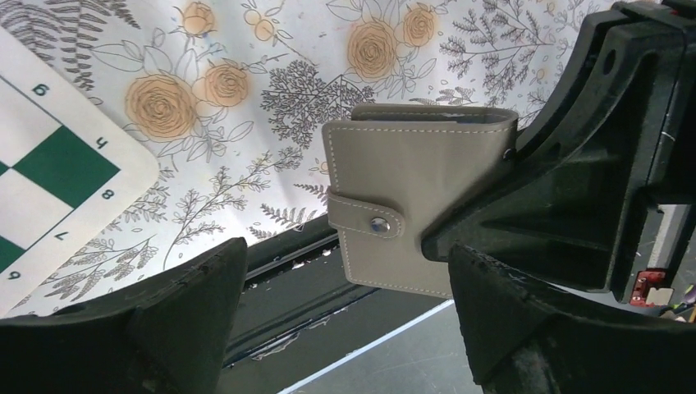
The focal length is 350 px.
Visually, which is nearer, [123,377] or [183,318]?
[123,377]

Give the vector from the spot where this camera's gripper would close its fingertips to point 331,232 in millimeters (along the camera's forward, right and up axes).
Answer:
(152, -13, -8)

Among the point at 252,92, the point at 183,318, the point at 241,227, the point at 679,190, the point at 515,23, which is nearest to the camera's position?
the point at 183,318

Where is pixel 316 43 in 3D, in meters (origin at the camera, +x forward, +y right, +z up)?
(0.239, -0.023, 0.107)

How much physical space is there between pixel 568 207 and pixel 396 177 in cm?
7.2

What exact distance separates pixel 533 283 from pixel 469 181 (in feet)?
0.22

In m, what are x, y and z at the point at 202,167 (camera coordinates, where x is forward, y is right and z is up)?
(0.238, -0.100, 0.022)

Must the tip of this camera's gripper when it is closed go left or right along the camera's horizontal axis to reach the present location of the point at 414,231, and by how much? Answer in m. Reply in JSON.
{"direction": "right", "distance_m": 0.035}

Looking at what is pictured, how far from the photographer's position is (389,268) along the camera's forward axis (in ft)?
0.64

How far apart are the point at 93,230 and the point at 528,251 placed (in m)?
0.26

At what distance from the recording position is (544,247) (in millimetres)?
159

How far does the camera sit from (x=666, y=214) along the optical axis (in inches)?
4.51

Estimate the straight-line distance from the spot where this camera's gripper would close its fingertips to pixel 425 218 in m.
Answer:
0.04

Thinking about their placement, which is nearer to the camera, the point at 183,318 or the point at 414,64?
the point at 183,318

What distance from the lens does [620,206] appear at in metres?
0.12

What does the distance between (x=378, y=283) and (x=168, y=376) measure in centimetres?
13.3

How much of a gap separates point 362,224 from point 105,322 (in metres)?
0.13

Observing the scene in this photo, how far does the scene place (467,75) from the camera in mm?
294

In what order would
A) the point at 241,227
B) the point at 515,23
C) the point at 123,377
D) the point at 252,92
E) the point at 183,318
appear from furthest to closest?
1. the point at 515,23
2. the point at 241,227
3. the point at 252,92
4. the point at 183,318
5. the point at 123,377

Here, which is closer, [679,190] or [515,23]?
[679,190]

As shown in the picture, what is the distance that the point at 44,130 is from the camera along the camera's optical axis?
197 mm

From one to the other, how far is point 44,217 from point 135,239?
0.05m

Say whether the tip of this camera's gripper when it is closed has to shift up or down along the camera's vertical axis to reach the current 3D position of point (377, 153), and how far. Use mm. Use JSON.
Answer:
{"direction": "up", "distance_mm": 39}

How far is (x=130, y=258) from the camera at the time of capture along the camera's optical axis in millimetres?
240

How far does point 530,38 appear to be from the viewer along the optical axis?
305 millimetres

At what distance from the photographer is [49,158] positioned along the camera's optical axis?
0.20 metres

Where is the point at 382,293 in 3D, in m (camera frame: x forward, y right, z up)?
(0.336, 0.031, -0.088)
